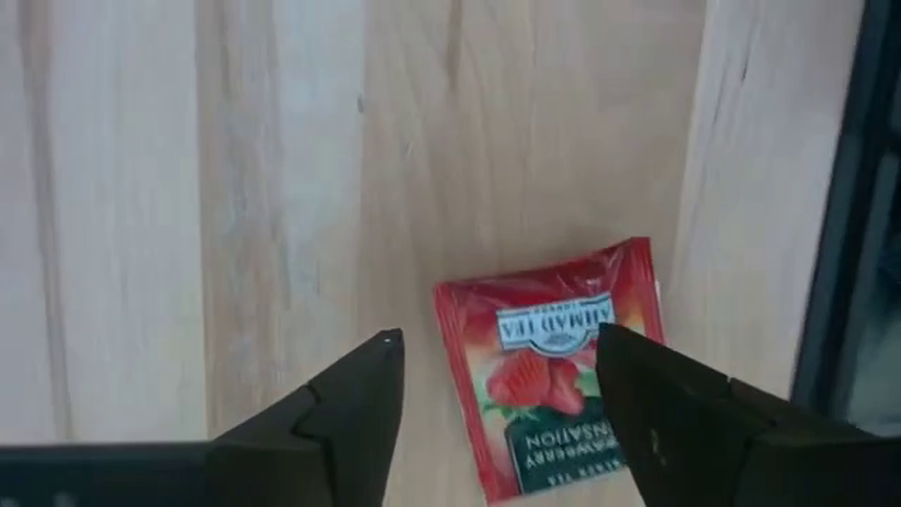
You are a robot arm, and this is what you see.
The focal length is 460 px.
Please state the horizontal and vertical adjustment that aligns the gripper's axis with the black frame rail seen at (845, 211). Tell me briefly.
You'd move 4.3 inches right and 0.9 inches up.
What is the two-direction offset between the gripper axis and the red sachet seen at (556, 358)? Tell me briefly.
The gripper should go 0.8 inches right and 0.8 inches down.
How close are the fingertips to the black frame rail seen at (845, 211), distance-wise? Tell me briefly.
About 4.6 inches from the black frame rail seen at (845, 211).
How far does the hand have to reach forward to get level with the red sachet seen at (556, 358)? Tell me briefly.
0.9 inches along the approach axis.
